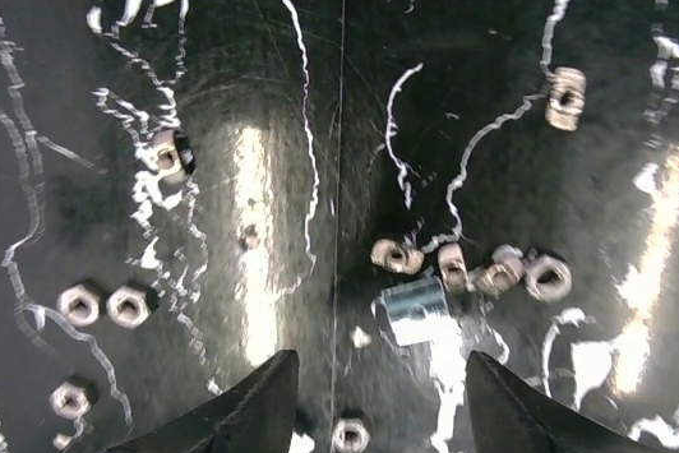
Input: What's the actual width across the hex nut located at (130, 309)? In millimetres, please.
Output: About 16 mm.
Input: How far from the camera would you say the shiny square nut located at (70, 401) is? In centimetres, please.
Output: About 19.5 cm.
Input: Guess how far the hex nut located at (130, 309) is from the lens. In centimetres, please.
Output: About 17.7 cm.
